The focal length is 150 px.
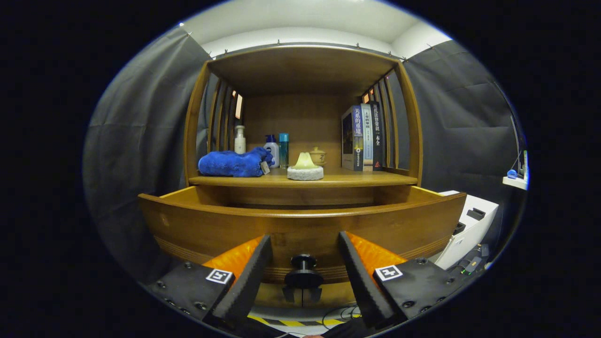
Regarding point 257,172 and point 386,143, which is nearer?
point 257,172

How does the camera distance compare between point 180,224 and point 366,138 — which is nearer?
point 180,224

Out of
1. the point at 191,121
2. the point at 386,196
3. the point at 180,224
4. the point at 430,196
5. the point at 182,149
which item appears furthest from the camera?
the point at 182,149

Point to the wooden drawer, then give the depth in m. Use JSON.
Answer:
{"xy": [300, 225], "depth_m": 0.144}

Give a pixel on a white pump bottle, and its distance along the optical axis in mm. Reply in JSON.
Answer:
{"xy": [240, 139], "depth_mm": 542}

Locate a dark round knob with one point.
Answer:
(303,261)

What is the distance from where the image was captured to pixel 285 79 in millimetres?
455

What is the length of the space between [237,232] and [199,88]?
0.418 metres

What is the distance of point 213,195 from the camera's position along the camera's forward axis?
0.373m

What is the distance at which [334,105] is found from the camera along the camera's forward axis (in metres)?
0.616

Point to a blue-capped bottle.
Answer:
[272,149]

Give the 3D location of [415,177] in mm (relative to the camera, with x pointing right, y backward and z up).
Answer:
(269, -301, -5)

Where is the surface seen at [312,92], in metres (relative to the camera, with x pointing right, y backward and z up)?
(0.035, -0.585, 0.420)

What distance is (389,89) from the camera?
367 millimetres

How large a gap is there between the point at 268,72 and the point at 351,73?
0.280 m

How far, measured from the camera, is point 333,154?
2.144 feet

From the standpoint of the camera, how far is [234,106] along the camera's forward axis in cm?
50.3

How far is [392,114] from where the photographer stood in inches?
14.64

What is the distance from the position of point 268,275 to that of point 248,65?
22.50 inches

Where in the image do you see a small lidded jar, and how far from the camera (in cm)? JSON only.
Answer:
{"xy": [318, 155], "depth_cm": 56.2}

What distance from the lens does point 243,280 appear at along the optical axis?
64 mm

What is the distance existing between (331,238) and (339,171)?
336 millimetres

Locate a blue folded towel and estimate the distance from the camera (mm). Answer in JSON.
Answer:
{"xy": [233, 163], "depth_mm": 327}
